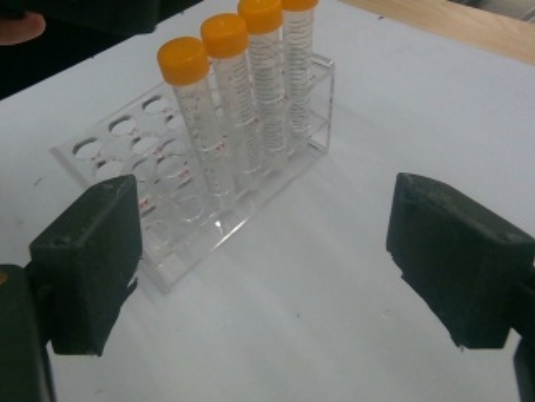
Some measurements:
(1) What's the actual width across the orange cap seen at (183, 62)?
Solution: Maybe 1.9 centimetres.
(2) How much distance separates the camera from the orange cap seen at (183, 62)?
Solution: About 14.8 centimetres.
